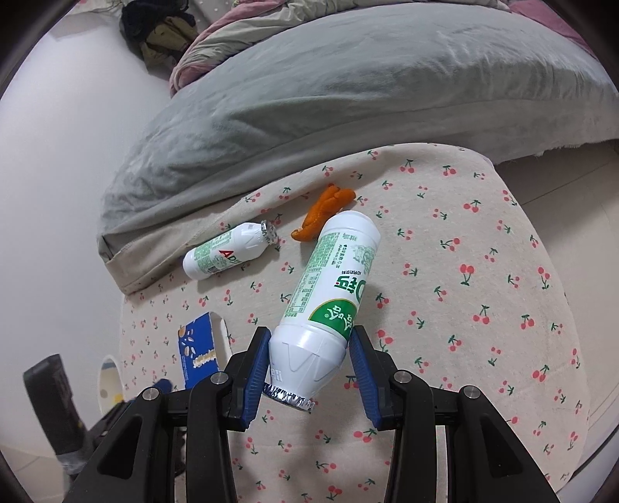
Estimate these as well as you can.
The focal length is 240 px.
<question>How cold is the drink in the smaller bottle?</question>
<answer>I can't tell its temperature from a photo.</answer>
<question>If I'm looking through this camera, how far away is pixel <156, 110> in mm? Leave out the unit.</question>
<answer>1232</answer>
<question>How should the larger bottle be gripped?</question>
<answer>Grip it gently around its body so that it isn't crushed and the foil seal isn't punctured.</answer>
<question>Is the white drink bottle at <333, 286> less than 200 mm from the camera?</question>
<answer>yes</answer>
<question>Depth-wise, pixel <382, 438> or pixel <173, 346>: which comes first?</question>
<answer>pixel <382, 438></answer>
<question>Determine whether pixel <271, 363> or pixel <375, 144> is closer to the camera.</question>
<answer>pixel <271, 363></answer>
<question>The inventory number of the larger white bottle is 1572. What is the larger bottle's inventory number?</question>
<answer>The larger white bottle's inventory number is 1572.</answer>
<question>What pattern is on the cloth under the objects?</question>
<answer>It has a scattered print of small red cherries with green stems and leaves.</answer>
